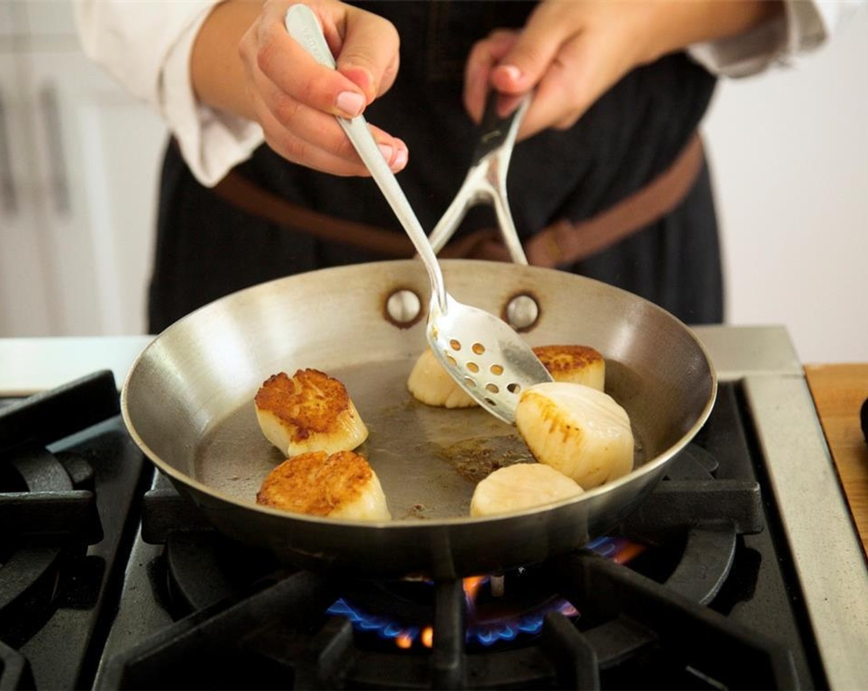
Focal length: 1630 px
the seared scallop at 325,488 estimated length ... 50 millimetres.
the pale scallop at 576,431 overall length ... 56 millimetres.
distance from camera to the slotted spoon ... 790 millimetres.
the pale scallop at 576,431 z-depth ... 687 millimetres.
real distance the stainless steel frying pan at 404,429 to the pale scallop at 576,431 ... 111 millimetres.
